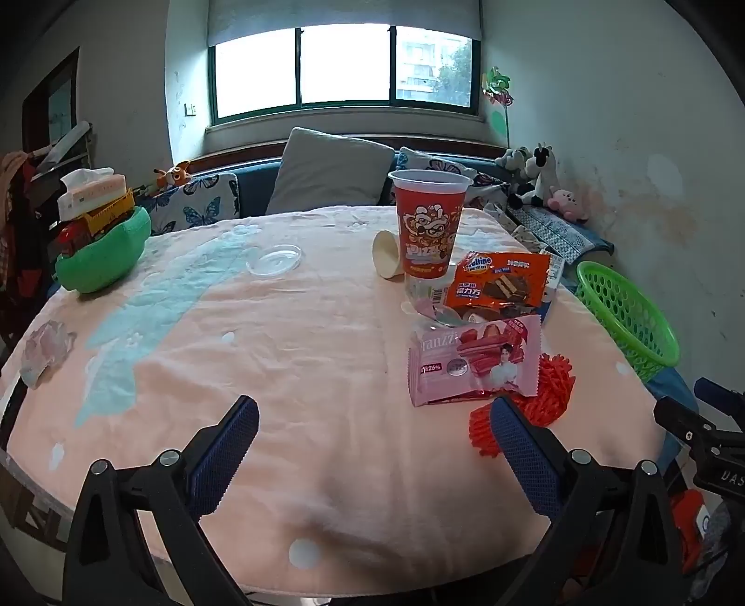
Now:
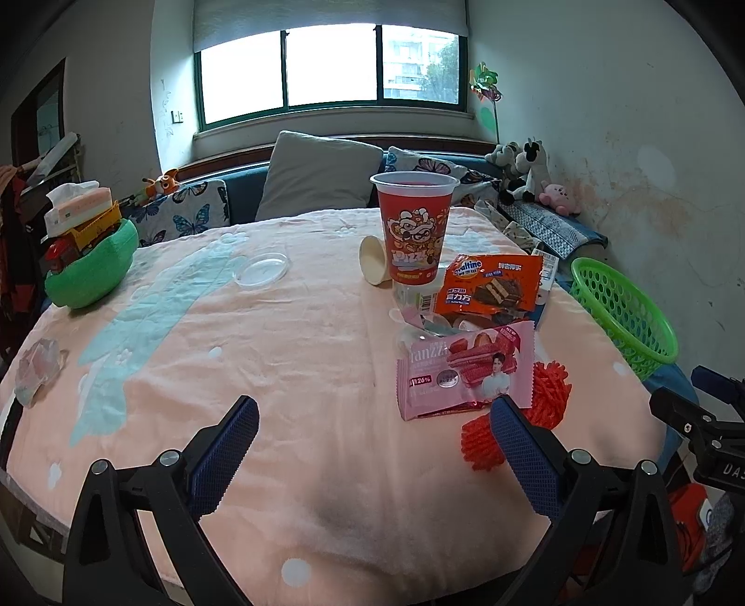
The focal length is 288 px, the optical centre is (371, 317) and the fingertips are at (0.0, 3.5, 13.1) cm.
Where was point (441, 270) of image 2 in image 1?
[451, 266]
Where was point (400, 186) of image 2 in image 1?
[416, 182]
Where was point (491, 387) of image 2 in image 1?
[499, 376]
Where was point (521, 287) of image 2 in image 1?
[529, 284]
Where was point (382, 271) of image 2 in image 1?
[395, 265]
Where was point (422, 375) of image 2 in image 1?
[433, 363]
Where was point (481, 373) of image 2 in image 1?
[490, 363]
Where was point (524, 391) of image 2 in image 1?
[530, 380]
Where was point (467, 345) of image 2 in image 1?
[477, 335]
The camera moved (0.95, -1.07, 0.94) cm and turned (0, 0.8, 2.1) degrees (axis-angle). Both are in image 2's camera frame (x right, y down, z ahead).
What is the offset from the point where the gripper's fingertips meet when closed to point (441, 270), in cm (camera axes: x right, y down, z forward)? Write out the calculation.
In image 1: (451, 266)
Lens distortion: small
Without the rotation = (451, 266) rotated by (0, -0.8, -2.1) degrees = (445, 263)
Disparity in y = 263 − 270 = -7 px, too small to triangulate
Depth by eye ≈ 36.0 cm
Right of the camera ≈ 9.0 cm
Down from the camera ≈ -6.1 cm
From the fingertips = (right, down, depth) − fingertips = (9.0, -6.1, 36.0) − (0.0, 3.5, 13.1) = (9.0, -9.6, 22.9) cm
Between the fingers? no
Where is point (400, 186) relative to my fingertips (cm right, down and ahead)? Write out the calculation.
In image 1: (416, 182)
Lens distortion: small
Without the rotation = (416, 182) rotated by (0, -0.8, -2.1) degrees = (407, 181)
Disparity in x = 407 − 400 = 7 px, too small to triangulate
Depth by eye ≈ 23.6 cm
Right of the camera ≈ 2.6 cm
Down from the camera ≈ -11.6 cm
From the fingertips = (right, down, depth) − fingertips = (2.6, -11.6, 23.6) − (0.0, 3.5, 13.1) = (2.6, -15.1, 10.5) cm
Between the fingers? no
